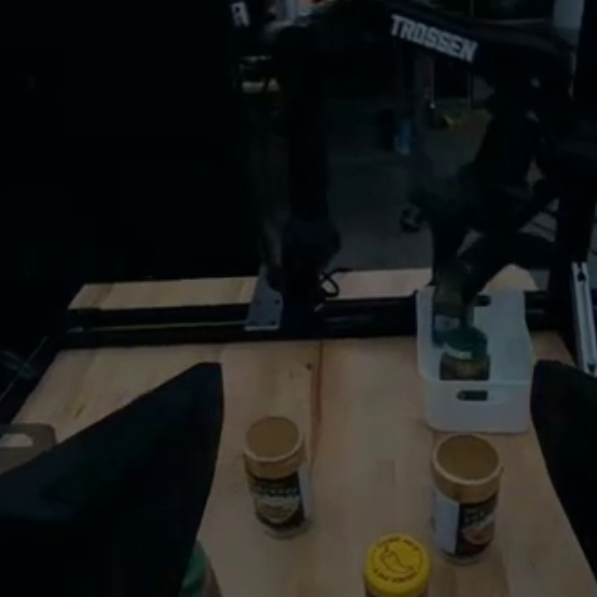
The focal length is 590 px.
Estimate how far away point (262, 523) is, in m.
0.570
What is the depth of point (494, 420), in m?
0.656
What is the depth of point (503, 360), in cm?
66.3
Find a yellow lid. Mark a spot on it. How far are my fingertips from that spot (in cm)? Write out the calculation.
Where the fingertips would meet: at (385, 393), depth ≈ 11.0 cm
Yellow lid: at (396, 574), depth ≈ 41.4 cm
Forward = object depth - fingertip depth = 41.4 - 11.0 = 30.4 cm
Right of the fingertips ≈ 3.6 cm
Down from the fingertips ≈ 18.2 cm
Distance = √(forward² + right² + down²) = √(30.4² + 3.6² + 18.2²) = 35.6 cm
